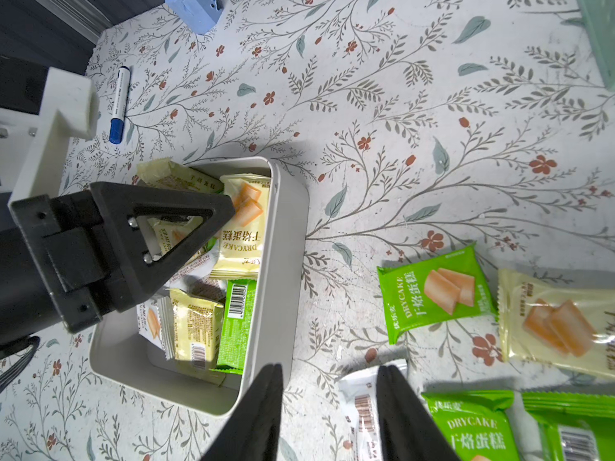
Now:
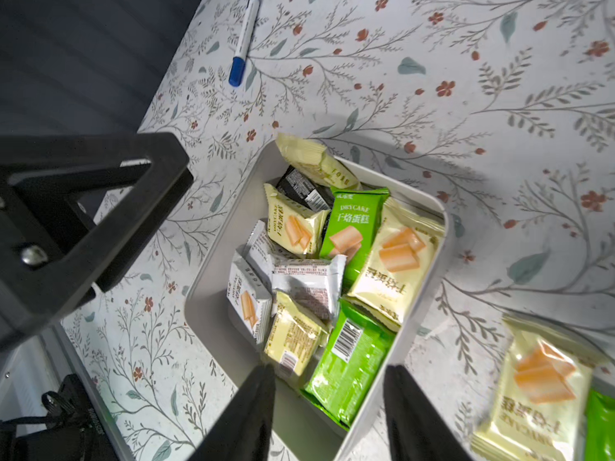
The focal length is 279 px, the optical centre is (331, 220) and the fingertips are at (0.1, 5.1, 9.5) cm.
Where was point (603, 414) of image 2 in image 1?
[382, 278]
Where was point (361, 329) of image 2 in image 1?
[246, 285]
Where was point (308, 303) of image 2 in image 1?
[204, 293]
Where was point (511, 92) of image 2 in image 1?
[309, 88]
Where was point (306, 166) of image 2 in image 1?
[165, 180]
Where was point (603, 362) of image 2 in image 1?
[387, 247]
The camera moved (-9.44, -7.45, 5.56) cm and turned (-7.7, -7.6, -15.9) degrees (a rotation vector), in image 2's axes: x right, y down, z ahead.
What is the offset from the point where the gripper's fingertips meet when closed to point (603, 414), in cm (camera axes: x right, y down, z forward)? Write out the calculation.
Same point in image 1: (382, 278)
Lens distortion: small
Without the rotation = (382, 278) rotated by (7.7, 7.6, 15.9) degrees = (406, 258)
Parallax in x = 406 - 603 = -197 px
Pixels from centre = 406 - 331 = 75 px
Depth = (focal length × move right - pixels from centre × move ahead) / parallax = (279 × (-9.44) - 75 × 5.56) / (-197) = (-2633.76 - 417) / (-197) = -3050.76 / (-197) = 15.5 cm
Right of the camera ≈ 15.2 cm
Down from the camera ≈ 10.1 cm
Offset = (right, down, depth) - fingertips = (15.2, 10.1, 15.5) - (0.1, 5.1, 9.5) = (15.1, 5.0, 6.0) cm
Between the fingers? no
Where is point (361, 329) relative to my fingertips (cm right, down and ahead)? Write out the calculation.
Same point in image 1: (246, 285)
Lens distortion: small
Without the rotation = (246, 285) rotated by (7.7, 7.6, 15.9) degrees = (277, 226)
Parallax in y = 226 - 329 = -103 px
Pixels from centre = 226 - 220 = 6 px
Depth = (focal length × move down - pixels from centre × move ahead) / parallax = (279 × (-7.45) - 6 × 5.56) / (-103) = (-2078.55 - 33.36) / (-103) = -2111.91 / (-103) = 20.5 cm
Right of the camera ≈ 2.2 cm
Down from the camera ≈ 7.5 cm
Offset = (right, down, depth) - fingertips = (2.2, 7.5, 20.5) - (0.1, 5.1, 9.5) = (2.1, 2.4, 11.0) cm
Between the fingers? no
